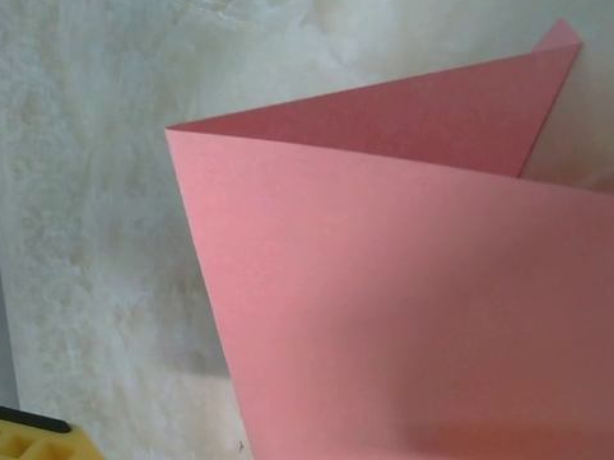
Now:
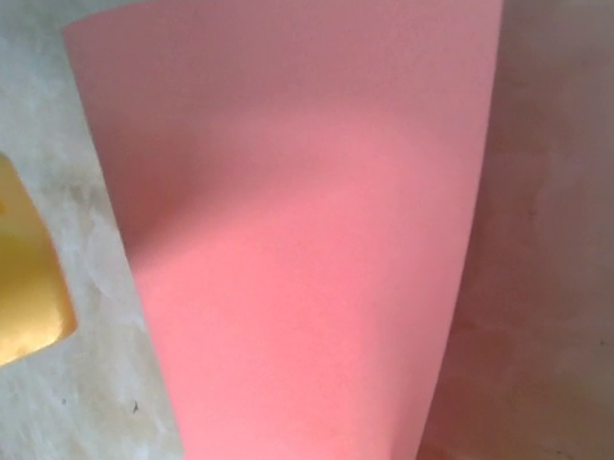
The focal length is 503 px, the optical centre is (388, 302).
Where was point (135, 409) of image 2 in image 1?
[241, 448]
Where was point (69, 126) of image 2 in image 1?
[171, 238]
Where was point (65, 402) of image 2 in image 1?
out of view
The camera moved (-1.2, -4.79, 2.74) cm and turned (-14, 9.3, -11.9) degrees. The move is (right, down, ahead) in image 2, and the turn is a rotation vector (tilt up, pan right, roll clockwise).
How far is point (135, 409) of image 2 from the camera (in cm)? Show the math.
Same point in image 1: (241, 448)
Lens distortion: small
With the camera's turn undone = (241, 448) rotated by (14, -9.3, 11.9) degrees = (138, 284)
Shift in y = 284 - 409 = -125 px
Pixels from centre = 284 - 302 = -18 px
Depth = (focal length * move down - pixels from centre * move ahead) / shift = (503 * (-4.79) - (-18) * 2.74) / (-125) = (-2409.37 - (-49.32)) / (-125) = -2360.05 / (-125) = 18.9 cm
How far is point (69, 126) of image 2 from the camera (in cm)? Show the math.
Same point in image 1: (171, 238)
Lens distortion: small
With the camera's turn undone = (171, 238) rotated by (14, -9.3, 11.9) degrees = (79, 32)
Shift in y = 32 - 126 = -94 px
Pixels from centre = 32 - 302 = -270 px
Depth = (focal length * move down - pixels from centre * move ahead) / shift = (503 * (-4.79) - (-270) * 2.74) / (-94) = (-2409.37 - (-739.8)) / (-94) = -1669.57 / (-94) = 17.8 cm
